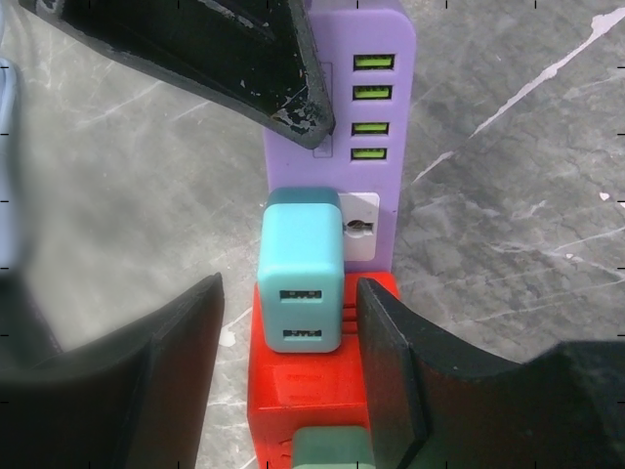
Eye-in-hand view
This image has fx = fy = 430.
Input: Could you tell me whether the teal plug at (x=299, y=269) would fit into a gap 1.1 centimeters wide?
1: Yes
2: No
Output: 2
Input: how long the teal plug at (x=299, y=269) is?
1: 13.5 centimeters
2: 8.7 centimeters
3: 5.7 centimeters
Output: 3
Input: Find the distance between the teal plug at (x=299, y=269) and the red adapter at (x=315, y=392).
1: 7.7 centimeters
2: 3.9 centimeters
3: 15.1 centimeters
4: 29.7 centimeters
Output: 2
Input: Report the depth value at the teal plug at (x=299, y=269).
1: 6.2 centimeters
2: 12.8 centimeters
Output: 2
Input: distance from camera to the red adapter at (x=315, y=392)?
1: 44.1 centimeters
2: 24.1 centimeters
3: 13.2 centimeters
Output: 3
